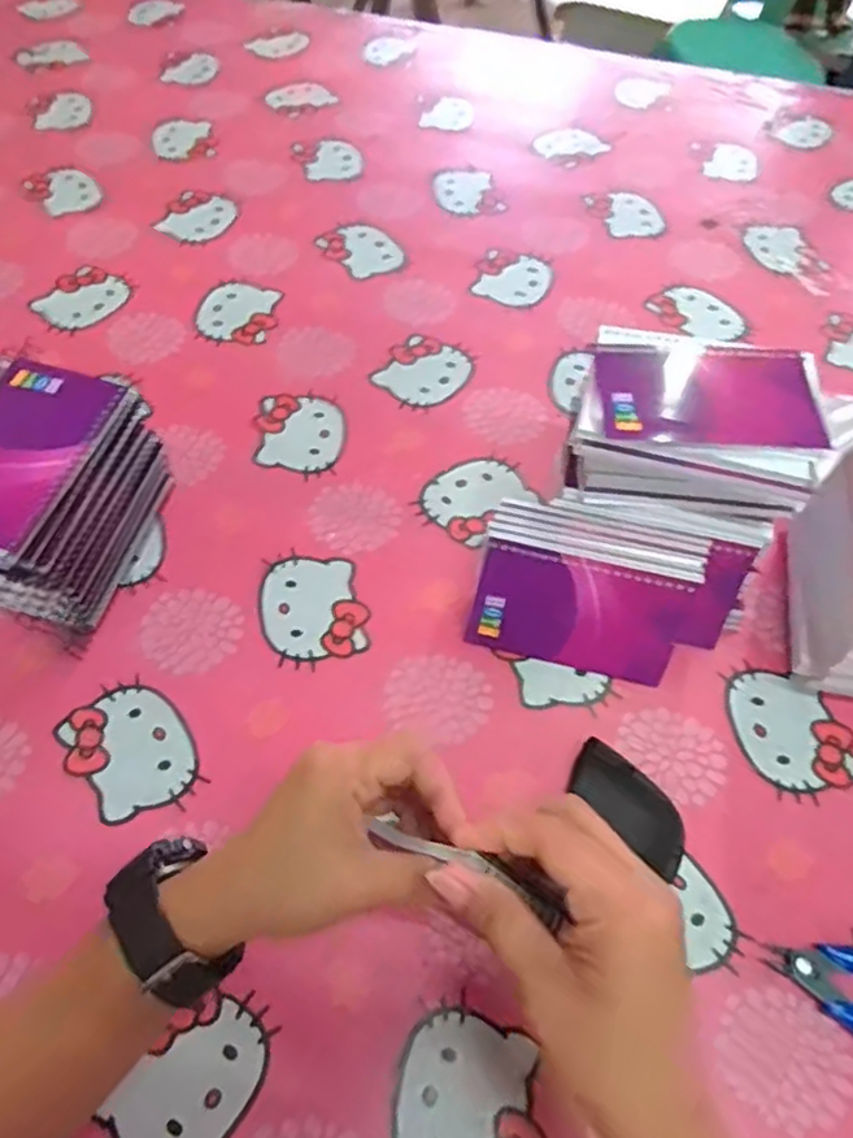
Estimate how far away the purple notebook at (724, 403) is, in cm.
44.9
